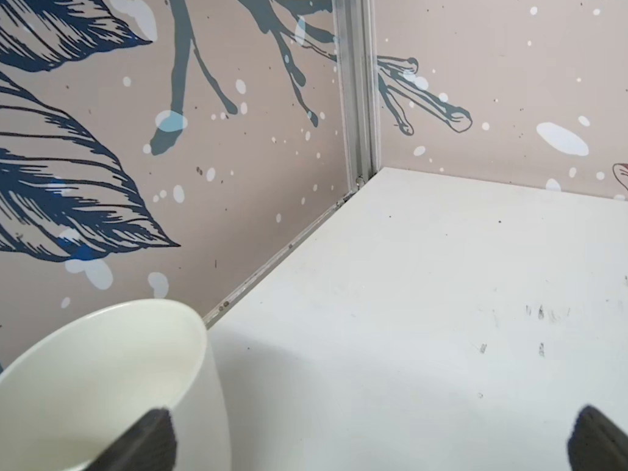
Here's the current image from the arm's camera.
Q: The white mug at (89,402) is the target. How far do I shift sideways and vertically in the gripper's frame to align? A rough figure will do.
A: You'd move 0.13 m to the left and 0.08 m down.
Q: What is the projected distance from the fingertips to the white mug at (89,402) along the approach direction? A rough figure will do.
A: About 0.06 m, forward only.
